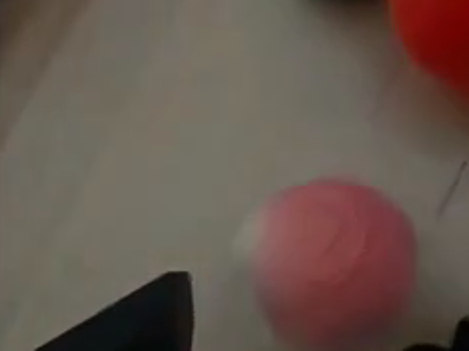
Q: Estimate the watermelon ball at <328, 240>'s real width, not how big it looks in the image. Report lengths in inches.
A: Best guess: 1.2 inches.
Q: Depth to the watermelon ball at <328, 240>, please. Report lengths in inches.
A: Roughly 4.4 inches.
